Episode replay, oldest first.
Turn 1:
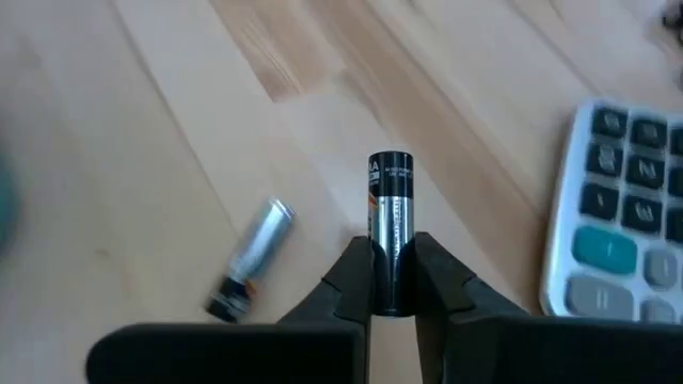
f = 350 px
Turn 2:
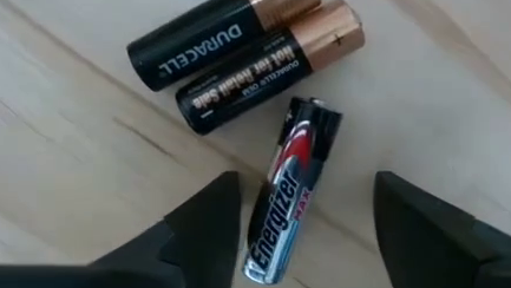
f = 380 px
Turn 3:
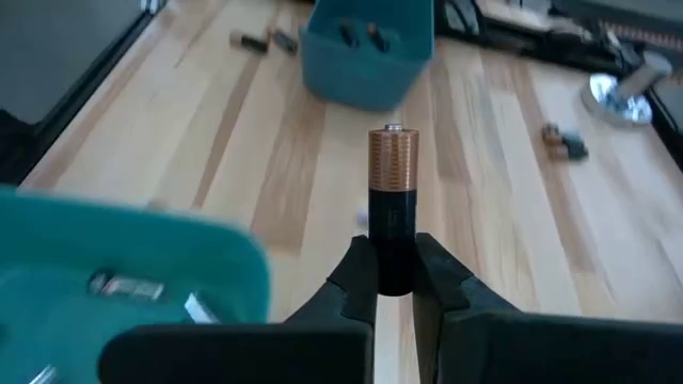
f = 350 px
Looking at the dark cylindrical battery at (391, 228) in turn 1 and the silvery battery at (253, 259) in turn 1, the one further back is the silvery battery.
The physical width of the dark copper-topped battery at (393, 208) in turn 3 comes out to 1.3 centimetres.
